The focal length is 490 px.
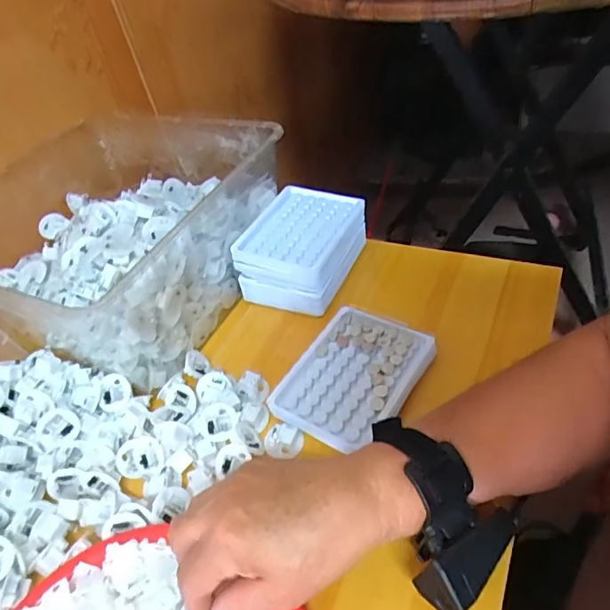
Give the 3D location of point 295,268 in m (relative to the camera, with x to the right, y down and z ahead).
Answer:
(-0.009, -0.035, 0.475)

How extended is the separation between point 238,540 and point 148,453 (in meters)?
0.17

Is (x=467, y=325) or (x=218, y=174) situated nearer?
(x=467, y=325)

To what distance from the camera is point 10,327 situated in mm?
462

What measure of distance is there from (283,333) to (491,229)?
0.98m

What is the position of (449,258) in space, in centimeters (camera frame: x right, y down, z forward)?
(16.1, -5.2, 55.0)

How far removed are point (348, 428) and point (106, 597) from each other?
0.20 metres

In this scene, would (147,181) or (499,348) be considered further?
(147,181)

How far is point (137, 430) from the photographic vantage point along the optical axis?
1.392 feet

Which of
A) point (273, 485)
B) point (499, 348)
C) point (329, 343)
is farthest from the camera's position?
point (499, 348)

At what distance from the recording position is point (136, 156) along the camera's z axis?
25.12 inches

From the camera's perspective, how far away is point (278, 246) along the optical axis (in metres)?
0.50

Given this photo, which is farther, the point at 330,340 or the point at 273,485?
the point at 330,340

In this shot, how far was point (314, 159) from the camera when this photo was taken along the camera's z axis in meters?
1.47

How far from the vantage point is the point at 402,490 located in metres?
0.28

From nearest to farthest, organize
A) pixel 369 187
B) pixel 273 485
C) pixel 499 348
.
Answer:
pixel 273 485 → pixel 499 348 → pixel 369 187

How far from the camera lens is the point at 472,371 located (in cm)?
52.7

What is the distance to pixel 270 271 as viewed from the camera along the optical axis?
0.49 meters

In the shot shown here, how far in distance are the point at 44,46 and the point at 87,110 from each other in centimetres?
8.3

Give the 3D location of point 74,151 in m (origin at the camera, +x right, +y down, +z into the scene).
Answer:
(-0.300, -0.199, 0.639)

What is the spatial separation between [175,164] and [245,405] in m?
0.34

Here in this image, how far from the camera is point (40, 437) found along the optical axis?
1.362 ft

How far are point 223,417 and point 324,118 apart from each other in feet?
3.35
